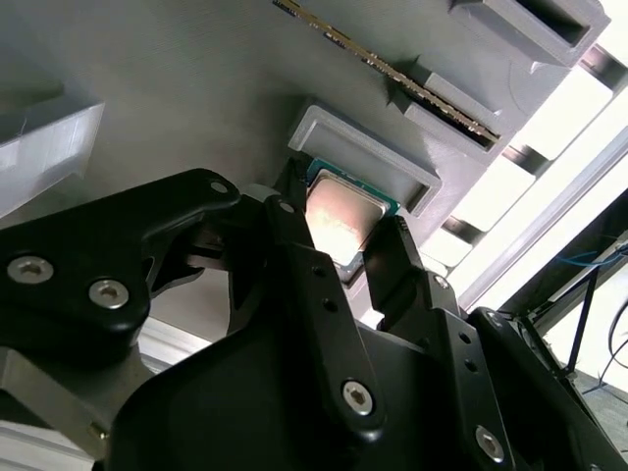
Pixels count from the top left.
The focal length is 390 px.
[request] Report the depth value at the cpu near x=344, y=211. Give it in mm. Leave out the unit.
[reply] 149
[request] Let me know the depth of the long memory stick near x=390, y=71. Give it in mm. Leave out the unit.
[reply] 124
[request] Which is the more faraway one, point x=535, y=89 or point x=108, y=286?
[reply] point x=535, y=89
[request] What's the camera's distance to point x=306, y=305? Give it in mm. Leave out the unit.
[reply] 78
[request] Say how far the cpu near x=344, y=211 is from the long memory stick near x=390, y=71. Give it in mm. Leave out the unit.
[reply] 52
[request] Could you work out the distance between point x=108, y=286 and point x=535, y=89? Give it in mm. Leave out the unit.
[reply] 150
